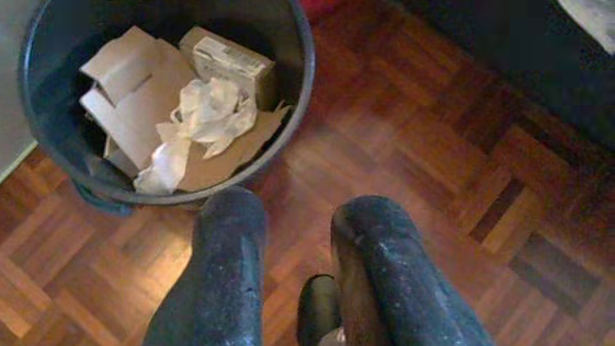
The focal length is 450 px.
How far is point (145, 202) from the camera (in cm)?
41.1
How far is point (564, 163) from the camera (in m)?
0.688
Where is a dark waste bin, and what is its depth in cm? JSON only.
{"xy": [90, 6], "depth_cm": 50.0}
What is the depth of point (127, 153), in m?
0.534
